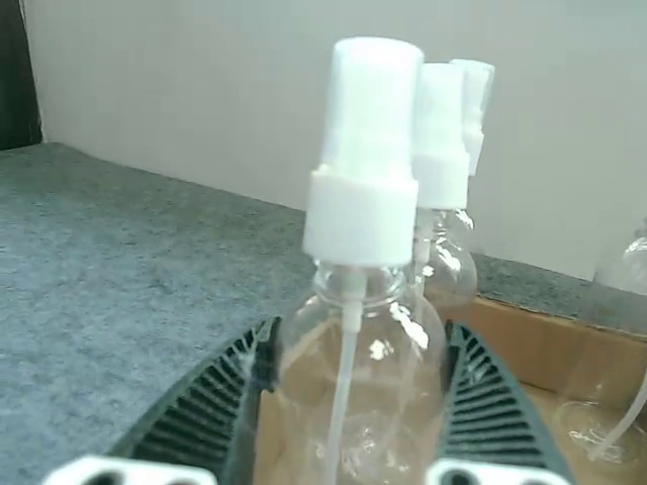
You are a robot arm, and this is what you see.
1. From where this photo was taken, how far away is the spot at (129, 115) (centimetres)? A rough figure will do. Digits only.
54
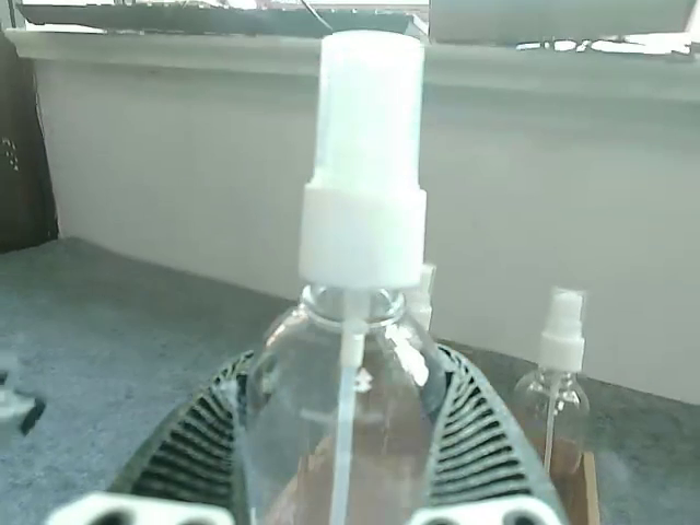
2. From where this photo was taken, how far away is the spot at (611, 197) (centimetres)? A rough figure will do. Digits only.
40
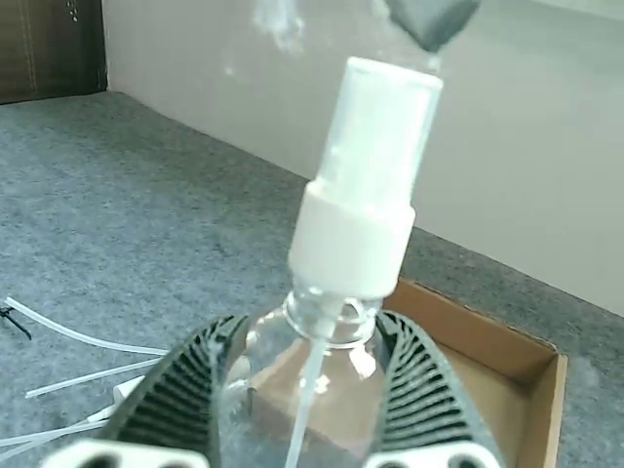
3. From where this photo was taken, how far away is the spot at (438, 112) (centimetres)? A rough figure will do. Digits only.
45
